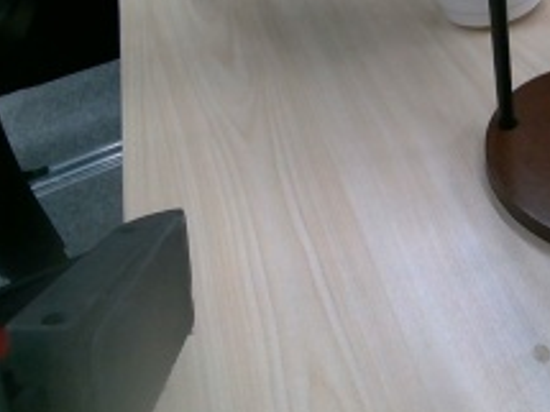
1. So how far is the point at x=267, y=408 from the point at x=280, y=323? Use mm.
34
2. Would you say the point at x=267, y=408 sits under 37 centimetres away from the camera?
Yes.
